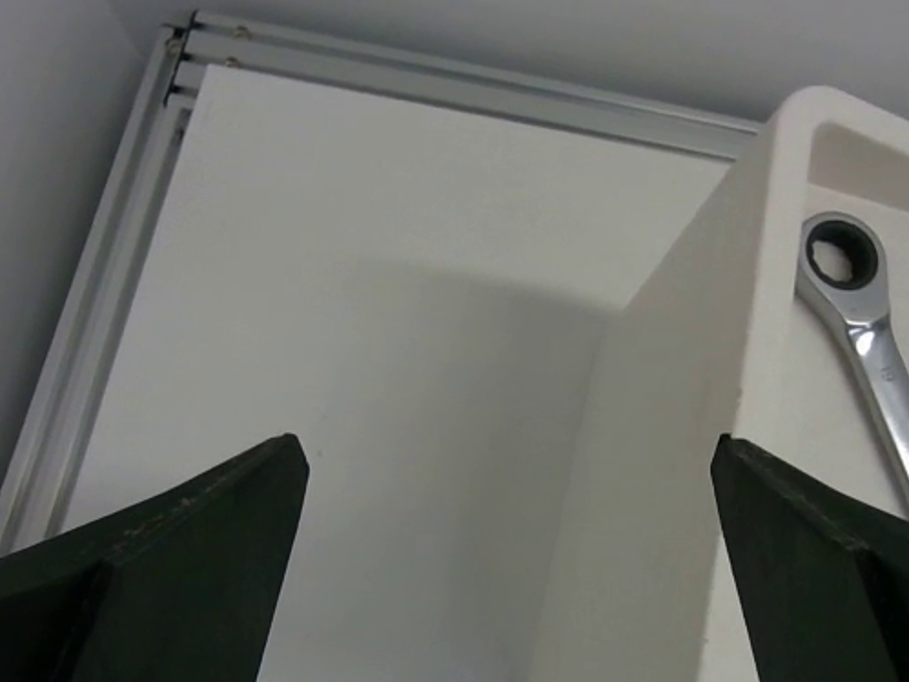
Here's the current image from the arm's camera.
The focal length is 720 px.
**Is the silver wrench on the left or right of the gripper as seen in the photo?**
Right.

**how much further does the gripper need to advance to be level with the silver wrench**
10.1 cm.

